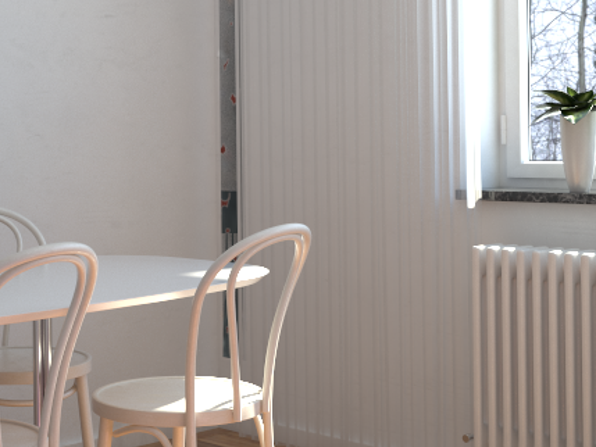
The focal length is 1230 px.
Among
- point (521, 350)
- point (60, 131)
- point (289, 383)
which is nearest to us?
point (521, 350)

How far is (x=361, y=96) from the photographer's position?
414cm

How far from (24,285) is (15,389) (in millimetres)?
1364

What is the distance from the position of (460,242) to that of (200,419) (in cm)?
147

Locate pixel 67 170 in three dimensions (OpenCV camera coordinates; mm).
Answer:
(-790, -181, 4180)

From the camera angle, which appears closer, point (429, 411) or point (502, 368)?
point (502, 368)

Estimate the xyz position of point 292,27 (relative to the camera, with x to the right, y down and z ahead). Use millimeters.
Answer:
(-18, -689, 4312)

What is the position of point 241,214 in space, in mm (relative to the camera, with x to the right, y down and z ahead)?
(-209, -33, 4530)

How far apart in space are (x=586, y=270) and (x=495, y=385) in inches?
18.1

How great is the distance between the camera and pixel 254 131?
4473mm

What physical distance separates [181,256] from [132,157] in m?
0.44

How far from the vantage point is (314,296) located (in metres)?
4.35

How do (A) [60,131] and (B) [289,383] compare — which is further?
(B) [289,383]

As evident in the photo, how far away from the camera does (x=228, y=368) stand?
4.74 metres

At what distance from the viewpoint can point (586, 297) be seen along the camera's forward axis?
11.5 ft

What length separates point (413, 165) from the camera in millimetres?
4022

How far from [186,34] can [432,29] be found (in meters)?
1.05

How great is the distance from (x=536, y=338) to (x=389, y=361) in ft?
2.15

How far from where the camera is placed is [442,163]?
3.95 metres

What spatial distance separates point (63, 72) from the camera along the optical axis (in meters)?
4.15

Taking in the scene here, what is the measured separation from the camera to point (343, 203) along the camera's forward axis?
4.21 metres

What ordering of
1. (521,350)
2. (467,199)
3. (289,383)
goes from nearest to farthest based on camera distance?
(521,350) → (467,199) → (289,383)

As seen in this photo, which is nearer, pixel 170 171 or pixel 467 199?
pixel 467 199
